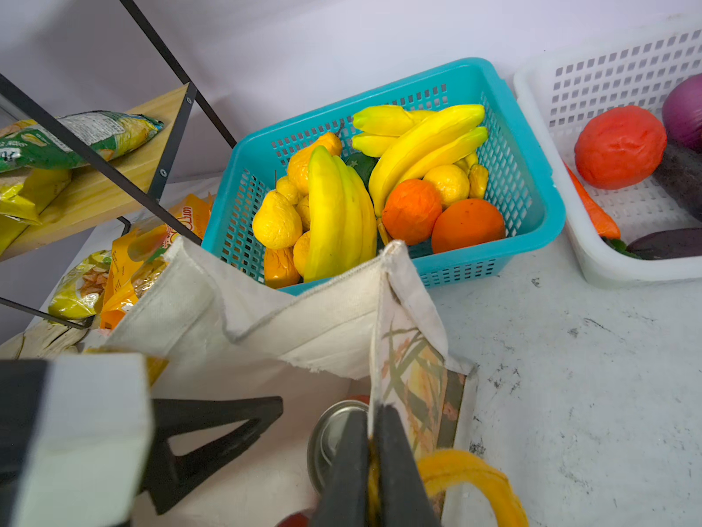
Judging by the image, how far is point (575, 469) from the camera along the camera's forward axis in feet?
0.745

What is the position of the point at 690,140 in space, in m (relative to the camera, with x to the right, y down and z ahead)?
(0.347, -0.117, 0.276)

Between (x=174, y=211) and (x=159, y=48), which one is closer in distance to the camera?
(x=159, y=48)

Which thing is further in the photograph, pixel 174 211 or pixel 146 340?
pixel 174 211

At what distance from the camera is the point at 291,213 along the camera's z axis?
35.5cm

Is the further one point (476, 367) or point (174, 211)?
point (174, 211)

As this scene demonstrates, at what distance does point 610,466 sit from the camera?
0.725 feet

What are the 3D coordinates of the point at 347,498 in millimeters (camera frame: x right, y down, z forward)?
(0, 45, 62)

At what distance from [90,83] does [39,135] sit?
348mm

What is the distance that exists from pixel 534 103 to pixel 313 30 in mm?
289

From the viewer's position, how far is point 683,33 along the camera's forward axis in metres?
0.273

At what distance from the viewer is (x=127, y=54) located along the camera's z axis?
46.7 cm

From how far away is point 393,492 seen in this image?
0.063m

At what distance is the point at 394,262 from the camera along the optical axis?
4.25 inches

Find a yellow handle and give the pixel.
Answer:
(469, 474)

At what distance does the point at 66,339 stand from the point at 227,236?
35.4cm

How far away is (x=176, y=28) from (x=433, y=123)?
381 millimetres

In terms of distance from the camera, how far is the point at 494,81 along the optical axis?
30.8 centimetres
